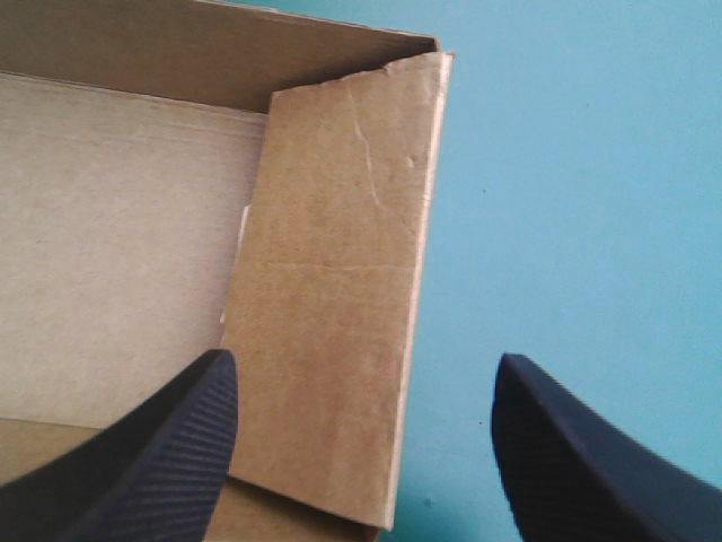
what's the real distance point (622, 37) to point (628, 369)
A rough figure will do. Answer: About 0.21 m, straight-line.
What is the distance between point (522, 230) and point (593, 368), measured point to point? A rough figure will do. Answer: About 0.09 m apart.
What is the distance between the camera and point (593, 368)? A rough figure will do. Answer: Depth: 0.32 m.
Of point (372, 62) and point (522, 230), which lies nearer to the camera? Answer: That's point (372, 62).
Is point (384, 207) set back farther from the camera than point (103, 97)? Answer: No.
